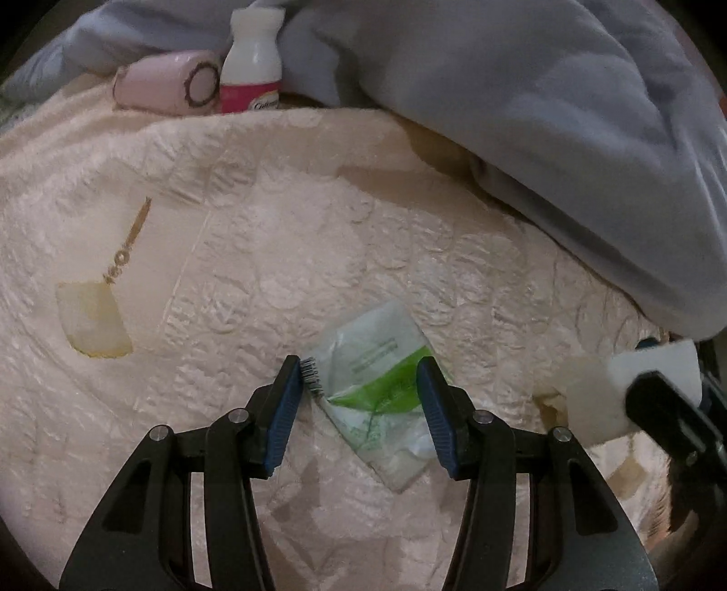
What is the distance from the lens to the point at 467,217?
171 millimetres

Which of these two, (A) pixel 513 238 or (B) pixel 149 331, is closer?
(B) pixel 149 331

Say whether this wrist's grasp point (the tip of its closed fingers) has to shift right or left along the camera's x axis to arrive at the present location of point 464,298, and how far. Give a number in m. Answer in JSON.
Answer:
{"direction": "right", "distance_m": 0.059}

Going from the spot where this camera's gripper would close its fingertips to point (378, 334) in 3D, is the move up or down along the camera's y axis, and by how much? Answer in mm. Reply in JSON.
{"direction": "up", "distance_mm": 19}

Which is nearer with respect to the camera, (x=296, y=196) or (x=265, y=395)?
(x=265, y=395)

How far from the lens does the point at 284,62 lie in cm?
14.9

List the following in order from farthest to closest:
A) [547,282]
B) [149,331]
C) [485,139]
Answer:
[547,282] → [485,139] → [149,331]

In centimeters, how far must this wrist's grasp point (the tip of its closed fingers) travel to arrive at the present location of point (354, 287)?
4.1

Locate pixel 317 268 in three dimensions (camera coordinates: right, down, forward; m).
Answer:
(-0.022, -0.014, 0.143)

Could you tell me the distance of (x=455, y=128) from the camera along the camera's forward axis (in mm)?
141

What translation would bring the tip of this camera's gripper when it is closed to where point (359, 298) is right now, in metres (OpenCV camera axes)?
(0.000, -0.034, 0.009)

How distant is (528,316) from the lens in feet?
0.494

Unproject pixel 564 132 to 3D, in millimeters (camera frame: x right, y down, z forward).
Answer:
(105, -84, 96)

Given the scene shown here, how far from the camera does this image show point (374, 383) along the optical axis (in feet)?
0.343

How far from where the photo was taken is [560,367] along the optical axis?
13.6cm

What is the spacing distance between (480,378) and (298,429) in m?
0.093

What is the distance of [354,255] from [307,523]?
0.134 meters

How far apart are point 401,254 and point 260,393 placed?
105 millimetres

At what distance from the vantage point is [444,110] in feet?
0.440

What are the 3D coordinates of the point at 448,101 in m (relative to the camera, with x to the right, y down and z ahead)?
(0.051, -0.113, 0.128)

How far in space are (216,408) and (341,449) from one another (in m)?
0.056

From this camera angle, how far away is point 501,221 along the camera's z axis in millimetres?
169

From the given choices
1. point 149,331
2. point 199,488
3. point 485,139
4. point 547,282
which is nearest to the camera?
point 199,488

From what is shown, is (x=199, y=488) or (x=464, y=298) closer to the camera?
(x=199, y=488)

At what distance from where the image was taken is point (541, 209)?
0.501 feet

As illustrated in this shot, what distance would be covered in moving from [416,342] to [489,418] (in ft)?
0.163

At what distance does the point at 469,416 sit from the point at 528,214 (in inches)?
6.04
